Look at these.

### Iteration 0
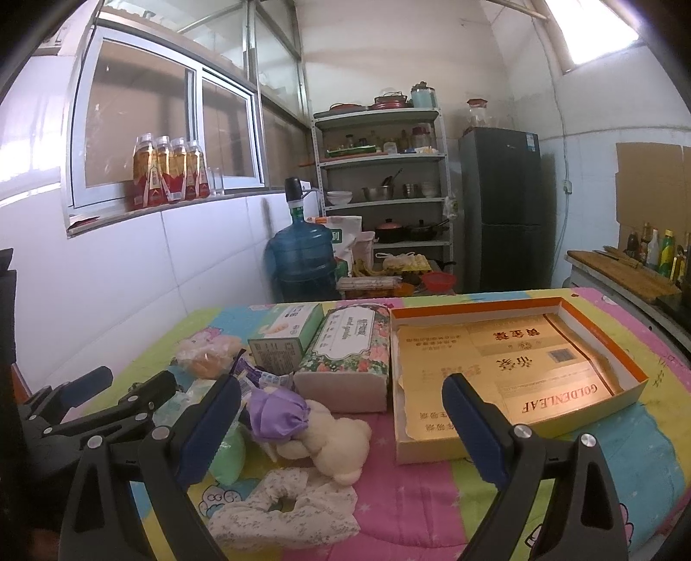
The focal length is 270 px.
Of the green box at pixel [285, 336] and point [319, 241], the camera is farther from point [319, 241].
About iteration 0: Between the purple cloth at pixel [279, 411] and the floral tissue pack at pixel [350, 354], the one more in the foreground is the purple cloth.

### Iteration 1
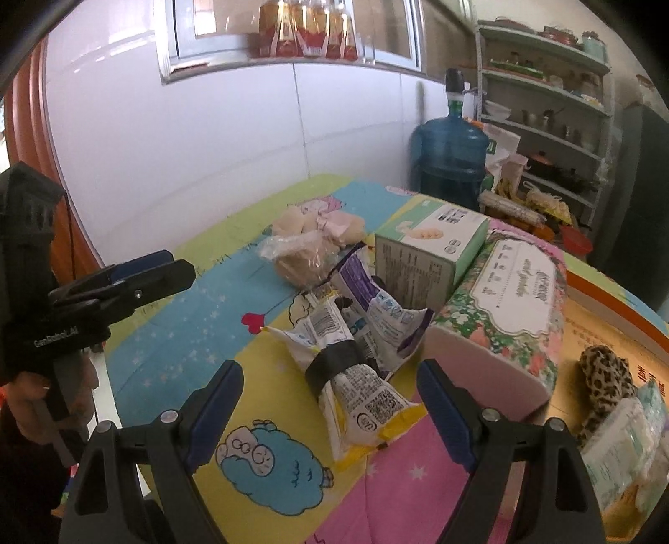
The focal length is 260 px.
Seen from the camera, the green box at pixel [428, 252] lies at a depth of 156 mm.

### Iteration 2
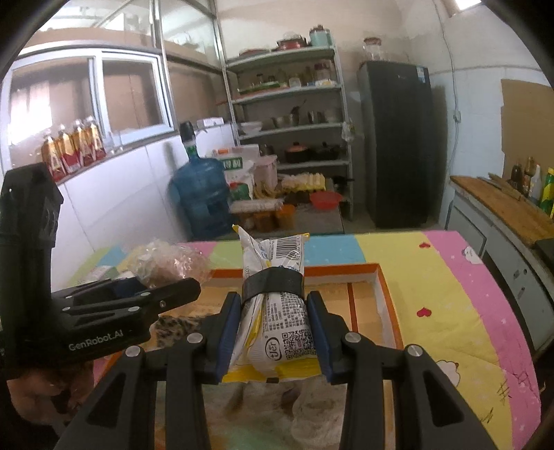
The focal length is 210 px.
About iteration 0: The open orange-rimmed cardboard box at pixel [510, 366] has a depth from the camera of 253 mm.
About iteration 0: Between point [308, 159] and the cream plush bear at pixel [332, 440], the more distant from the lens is point [308, 159].
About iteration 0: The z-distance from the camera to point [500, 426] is 68 mm.
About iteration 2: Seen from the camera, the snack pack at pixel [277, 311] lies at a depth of 105 mm.
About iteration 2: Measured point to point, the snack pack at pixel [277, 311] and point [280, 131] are 1871 mm apart.
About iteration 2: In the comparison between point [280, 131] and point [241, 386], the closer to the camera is point [241, 386].
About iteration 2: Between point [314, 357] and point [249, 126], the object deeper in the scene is point [249, 126].
